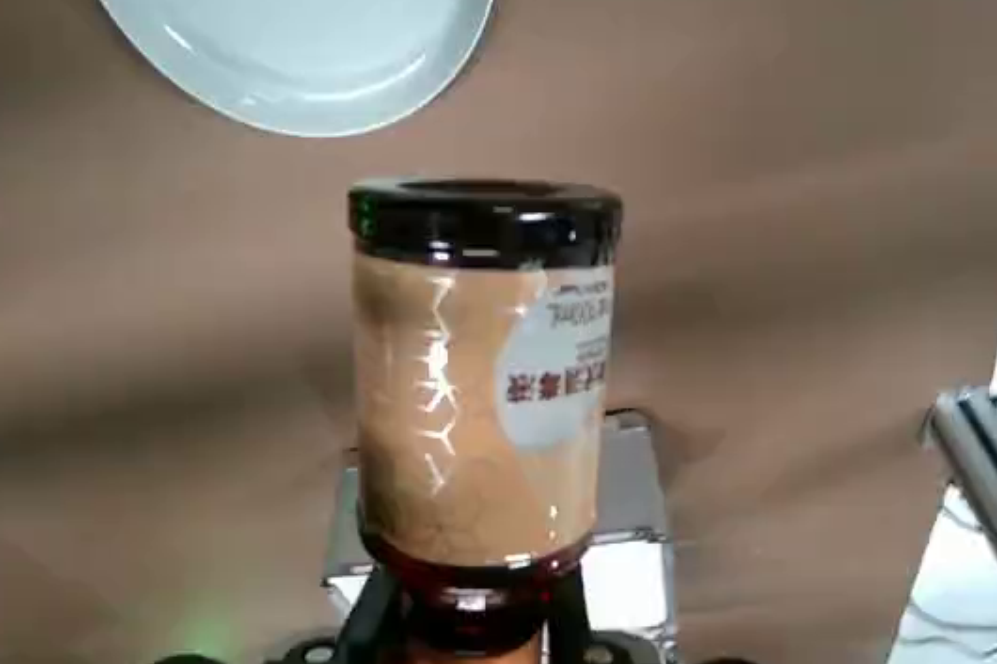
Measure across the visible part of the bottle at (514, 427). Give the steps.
True size ≈ 4.0 cm
Opposite edges: (359, 424), (599, 429)
Size in the image = √((599 − 359)² + (429 − 424)²) = 240 px
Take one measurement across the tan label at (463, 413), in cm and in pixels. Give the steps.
True size ≈ 4.1 cm
Opposite edges: (358, 407), (600, 421)
Size in the image = √((600 − 358)² + (421 − 407)²) = 242 px
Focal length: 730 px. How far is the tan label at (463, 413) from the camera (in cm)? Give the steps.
Distance from the camera = focal length × true size / size in the image = 730 × 4.1 / 242 = 12.4 cm
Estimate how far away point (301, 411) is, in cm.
56.5
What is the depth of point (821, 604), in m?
0.84
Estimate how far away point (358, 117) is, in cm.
37.8
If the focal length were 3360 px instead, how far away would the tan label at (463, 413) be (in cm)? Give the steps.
Distance from the camera = focal length × true size / size in the image = 3360 × 4.1 / 242 = 56.9 cm
